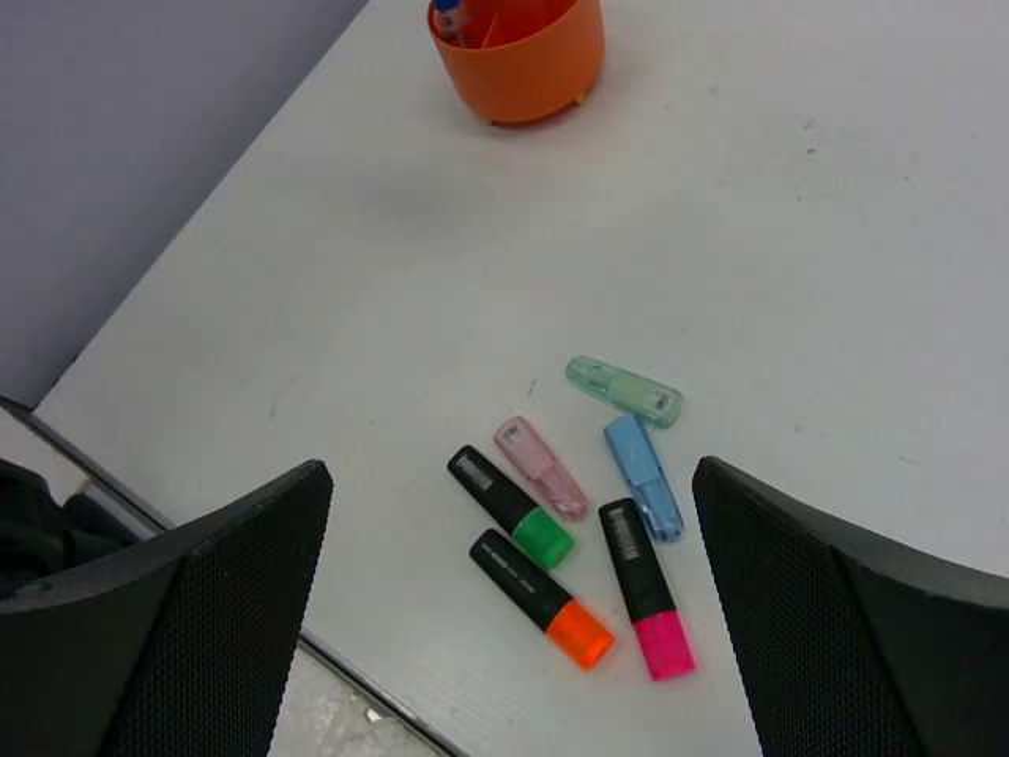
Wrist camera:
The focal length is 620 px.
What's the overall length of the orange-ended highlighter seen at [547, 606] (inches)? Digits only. 4.1
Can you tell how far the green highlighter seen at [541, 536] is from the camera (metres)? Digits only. 0.387
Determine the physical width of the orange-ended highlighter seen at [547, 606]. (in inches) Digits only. 1.0
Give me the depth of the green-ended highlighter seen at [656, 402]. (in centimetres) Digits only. 40.7
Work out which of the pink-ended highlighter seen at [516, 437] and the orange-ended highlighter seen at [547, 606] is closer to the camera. orange-ended highlighter
